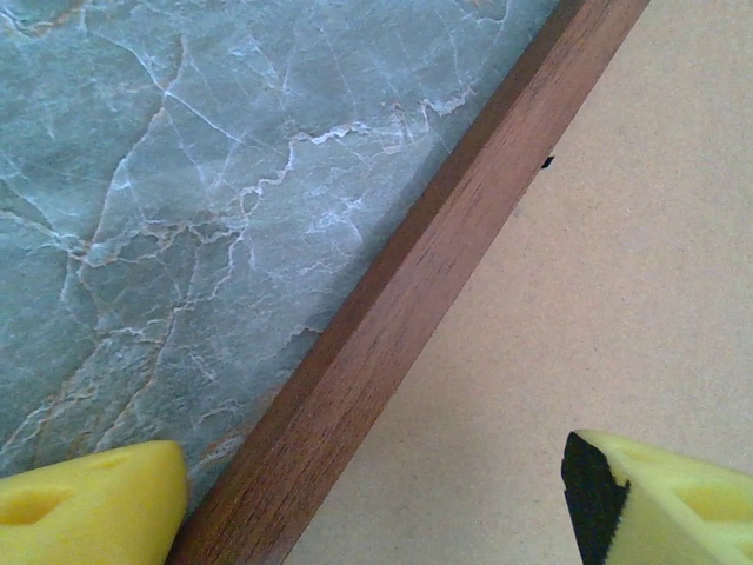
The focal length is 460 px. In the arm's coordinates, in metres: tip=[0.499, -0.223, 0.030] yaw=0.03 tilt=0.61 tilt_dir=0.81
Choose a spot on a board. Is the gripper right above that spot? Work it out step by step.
Board: at (612, 270)
Spot straight below the gripper: (353, 436)
Error right in the image ≈ 0.084 m
Error up in the image ≈ 0.035 m
Image right, in the arm's axes = (cos(yaw), sin(yaw)) = (cos(0.03), sin(0.03)) = (1.000, 0.030)
Image up, in the arm's axes = (-sin(yaw), cos(yaw)) = (-0.030, 1.000)
Move = error right × image right + error up × image up = 0.084 × (1.000, 0.030) + 0.035 × (-0.030, 1.000) = (0.083, 0.038) m
Goal = tip + move = (0.499, -0.223) + (0.083, 0.038) = (0.582, -0.185) m
Distance to move = √(0.083² + 0.038²) = 0.091 m
Lined up (within 0.02 m)? 0.091 ≥ 0.02, so no
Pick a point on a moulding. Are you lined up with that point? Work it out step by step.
Moulding: at (400, 318)
Spot straight below the gripper: (353, 436)
Error right in the image ≈ 0.005 m
Error up in the image ≈ 0.028 m
Image right, in the arm's axes = (cos(yaw), sin(yaw)) = (cos(0.03), sin(0.03)) = (1.000, 0.030)
Image up, in the arm's axes = (-sin(yaw), cos(yaw)) = (-0.030, 1.000)
Move = error right × image right + error up × image up = 0.005 × (1.000, 0.030) + 0.028 × (-0.030, 1.000) = (0.004, 0.028) m
Goal = tip + move = (0.499, -0.223) + (0.004, 0.028) = (0.503, -0.195) m
Distance to move = √(0.004² + 0.028²) = 0.028 m
Lined up (within 0.02 m)? 0.028 ≥ 0.02, so no
